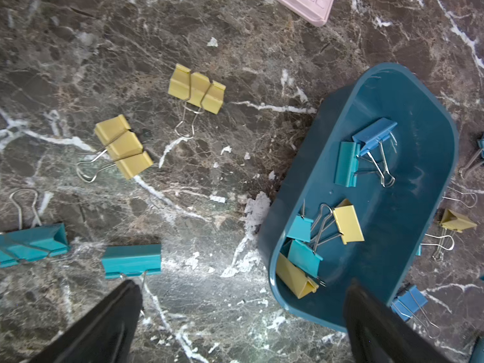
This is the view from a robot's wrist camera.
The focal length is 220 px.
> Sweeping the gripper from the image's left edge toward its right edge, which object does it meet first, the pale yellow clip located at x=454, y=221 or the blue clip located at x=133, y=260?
The blue clip.
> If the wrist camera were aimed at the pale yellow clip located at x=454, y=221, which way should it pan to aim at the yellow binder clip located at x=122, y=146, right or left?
Left.
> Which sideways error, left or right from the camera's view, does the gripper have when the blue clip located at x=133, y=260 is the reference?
Right.
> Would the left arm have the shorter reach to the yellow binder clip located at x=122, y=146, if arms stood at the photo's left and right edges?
Yes.
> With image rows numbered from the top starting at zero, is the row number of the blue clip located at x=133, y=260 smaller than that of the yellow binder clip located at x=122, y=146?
No.
